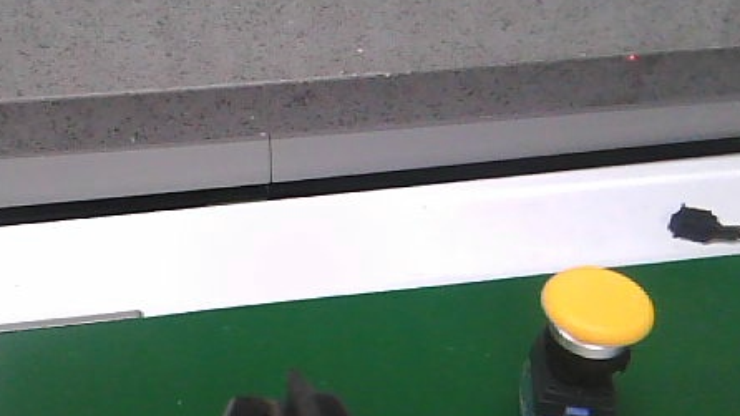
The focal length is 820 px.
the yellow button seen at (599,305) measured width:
4.0 cm.
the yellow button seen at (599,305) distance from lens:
31.3 cm.
